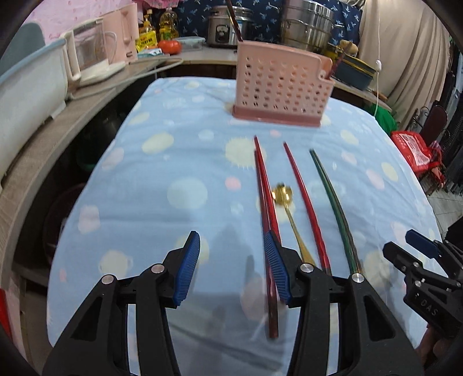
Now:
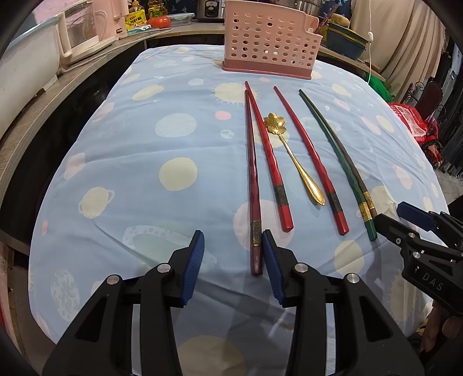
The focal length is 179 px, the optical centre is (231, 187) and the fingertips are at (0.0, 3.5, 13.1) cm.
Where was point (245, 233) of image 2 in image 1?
[249, 306]
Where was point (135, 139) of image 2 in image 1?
[147, 205]
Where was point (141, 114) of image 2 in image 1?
[151, 174]
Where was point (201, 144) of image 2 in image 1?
[212, 220]
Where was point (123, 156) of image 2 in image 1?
[137, 223]
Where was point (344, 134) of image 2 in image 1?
[347, 197]
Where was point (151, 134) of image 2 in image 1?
[163, 202]
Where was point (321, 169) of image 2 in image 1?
[320, 245]
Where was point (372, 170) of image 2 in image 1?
[370, 234]
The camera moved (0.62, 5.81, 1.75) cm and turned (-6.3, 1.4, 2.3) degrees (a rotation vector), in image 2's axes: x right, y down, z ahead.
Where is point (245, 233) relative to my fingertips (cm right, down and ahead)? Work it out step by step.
Match in image 1: (249, 306)
Lens distortion: too large to triangulate
Depth by eye ≈ 12.9 cm
Right of the camera = (x − centre x) × depth / focal length = (245 − 231) × 12.9 / 179 = 1.0 cm
Down from the camera = (y − centre y) × depth / focal length = (233 − 187) × 12.9 / 179 = 3.3 cm
From the fingertips = (right, down, depth) − fingertips = (1.0, 3.3, 12.9) − (0.0, 3.5, 13.1) = (1.0, -0.2, -0.2) cm
If I closed now, would that point be between the fingertips? yes
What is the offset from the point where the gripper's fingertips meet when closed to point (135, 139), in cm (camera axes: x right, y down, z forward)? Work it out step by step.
Match in image 1: (147, 205)
Lens distortion: too large to triangulate
Depth by eye ≈ 17.5 cm
Right of the camera ≈ -10.9 cm
Down from the camera ≈ -5.4 cm
From the fingertips = (right, down, depth) − fingertips = (-10.9, -5.4, 17.5) − (0.0, 3.5, 13.1) = (-10.9, -8.9, 4.4) cm
If I closed now, would that point be between the fingertips? no
